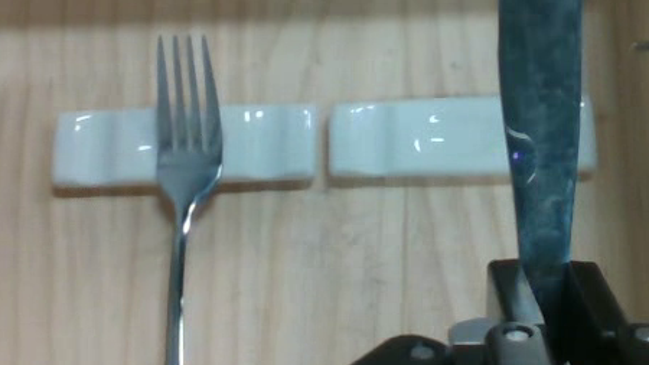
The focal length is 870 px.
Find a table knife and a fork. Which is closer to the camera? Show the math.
Table knife: pixel (542, 67), depth ≈ 17.1 cm
Fork: pixel (186, 183), depth ≈ 36.8 cm
Comparison: 17.1 < 36.8
Closer to the camera: table knife
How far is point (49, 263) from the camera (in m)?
0.38
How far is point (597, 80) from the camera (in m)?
0.38
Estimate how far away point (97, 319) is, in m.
0.37
